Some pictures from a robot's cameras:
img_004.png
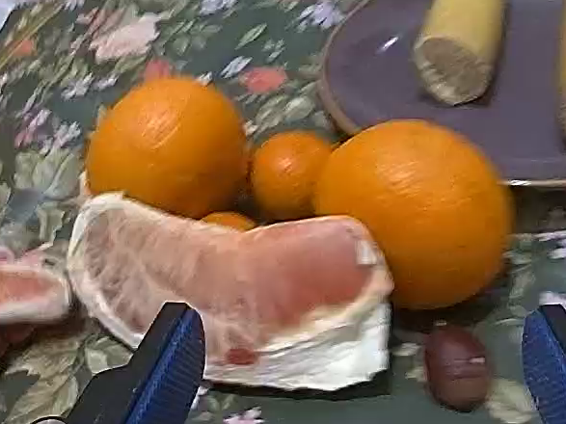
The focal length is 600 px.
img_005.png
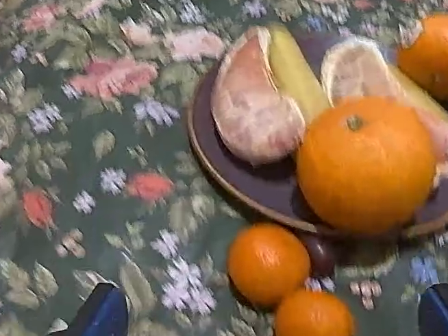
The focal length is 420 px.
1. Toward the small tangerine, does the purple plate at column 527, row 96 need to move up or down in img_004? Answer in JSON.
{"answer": "down"}
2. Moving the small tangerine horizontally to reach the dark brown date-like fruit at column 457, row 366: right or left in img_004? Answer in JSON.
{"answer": "right"}
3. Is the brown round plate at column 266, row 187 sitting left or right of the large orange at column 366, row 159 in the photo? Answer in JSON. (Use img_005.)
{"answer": "left"}
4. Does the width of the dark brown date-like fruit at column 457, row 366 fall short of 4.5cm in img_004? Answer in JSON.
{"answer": true}
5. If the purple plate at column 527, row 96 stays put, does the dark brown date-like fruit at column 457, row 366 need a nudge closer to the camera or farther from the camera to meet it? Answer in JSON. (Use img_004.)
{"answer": "farther"}
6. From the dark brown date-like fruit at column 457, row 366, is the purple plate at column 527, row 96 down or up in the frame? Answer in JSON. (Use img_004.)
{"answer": "up"}
